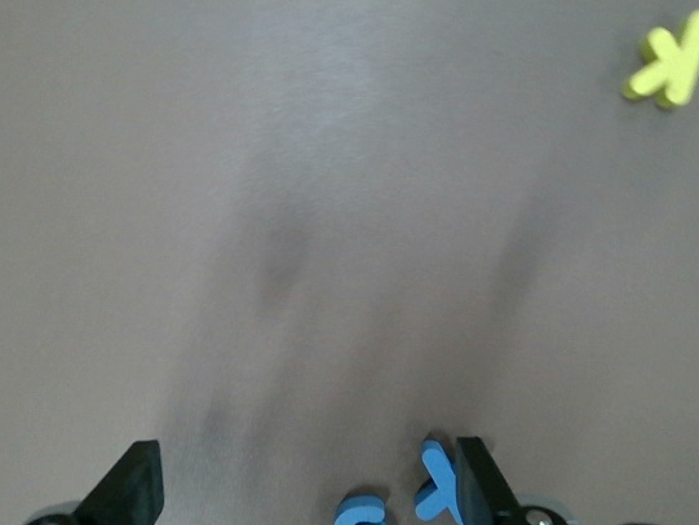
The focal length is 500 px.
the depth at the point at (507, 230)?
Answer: About 7.6 in
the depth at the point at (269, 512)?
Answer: About 8.1 in
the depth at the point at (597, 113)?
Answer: About 7.4 in
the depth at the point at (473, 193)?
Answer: About 7.5 in
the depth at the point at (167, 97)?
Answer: About 7.3 in
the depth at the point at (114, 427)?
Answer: About 8.0 in
